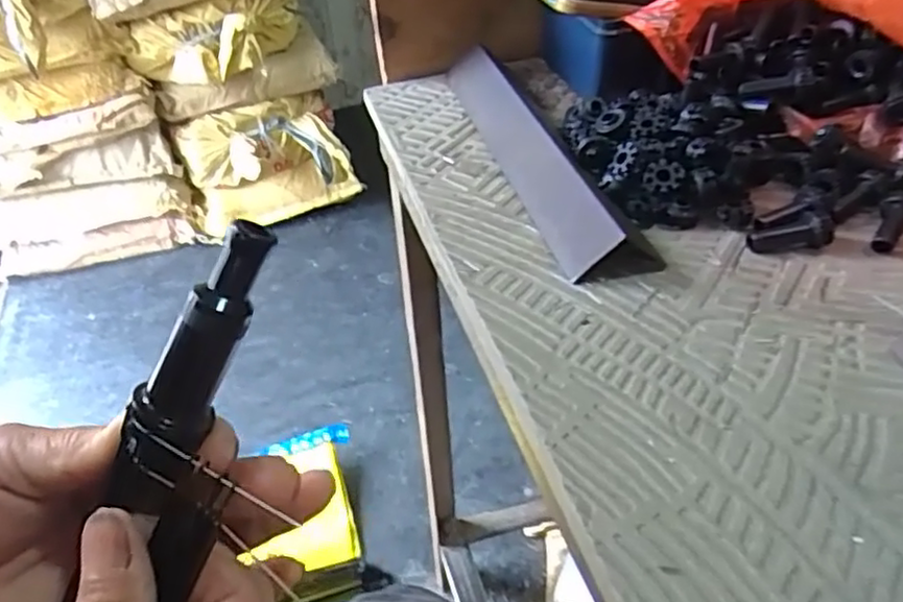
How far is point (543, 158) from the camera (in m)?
0.40
